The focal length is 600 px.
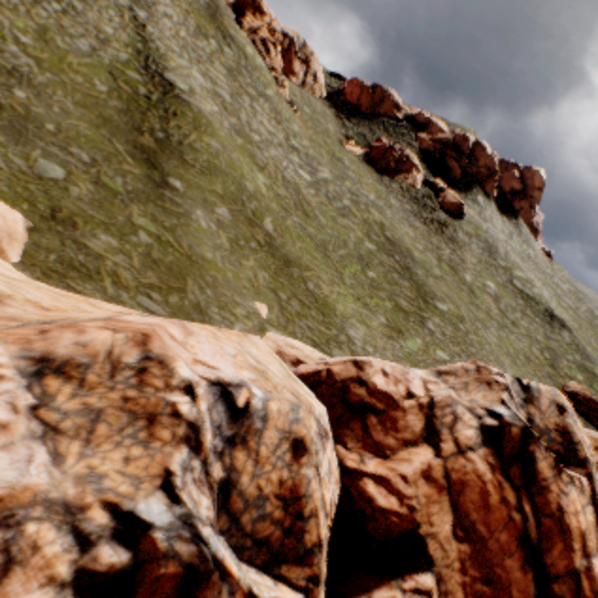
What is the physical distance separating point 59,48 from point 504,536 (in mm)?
33674

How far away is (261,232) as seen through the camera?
35121 millimetres

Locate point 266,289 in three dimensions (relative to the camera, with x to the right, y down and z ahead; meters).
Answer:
(-1.41, -0.31, 31.37)

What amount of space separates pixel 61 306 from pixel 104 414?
6.95 metres

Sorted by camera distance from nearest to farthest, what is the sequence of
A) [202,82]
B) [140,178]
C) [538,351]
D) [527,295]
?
1. [140,178]
2. [202,82]
3. [538,351]
4. [527,295]

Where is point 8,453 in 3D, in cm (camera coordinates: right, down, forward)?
(-465, 259, 1042)

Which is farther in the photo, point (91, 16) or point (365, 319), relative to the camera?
point (91, 16)

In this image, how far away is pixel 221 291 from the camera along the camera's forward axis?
28426 mm

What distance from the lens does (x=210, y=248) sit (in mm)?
30788

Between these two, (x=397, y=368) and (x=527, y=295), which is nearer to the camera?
(x=397, y=368)

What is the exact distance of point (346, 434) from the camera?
21.0 metres

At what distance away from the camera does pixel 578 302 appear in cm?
7149

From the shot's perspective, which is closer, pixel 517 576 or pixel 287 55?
pixel 517 576

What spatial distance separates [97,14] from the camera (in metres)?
42.3

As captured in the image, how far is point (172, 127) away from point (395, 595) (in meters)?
28.5

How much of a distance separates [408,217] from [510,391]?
35151 mm

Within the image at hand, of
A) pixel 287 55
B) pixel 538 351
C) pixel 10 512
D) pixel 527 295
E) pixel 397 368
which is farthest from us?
pixel 287 55

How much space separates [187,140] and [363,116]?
41935 millimetres

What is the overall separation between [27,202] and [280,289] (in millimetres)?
11809

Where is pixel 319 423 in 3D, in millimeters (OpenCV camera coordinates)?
(639, 3485, 16447)

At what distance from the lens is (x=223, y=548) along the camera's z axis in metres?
11.8

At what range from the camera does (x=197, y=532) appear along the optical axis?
1113 centimetres

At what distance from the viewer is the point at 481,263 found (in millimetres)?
59152
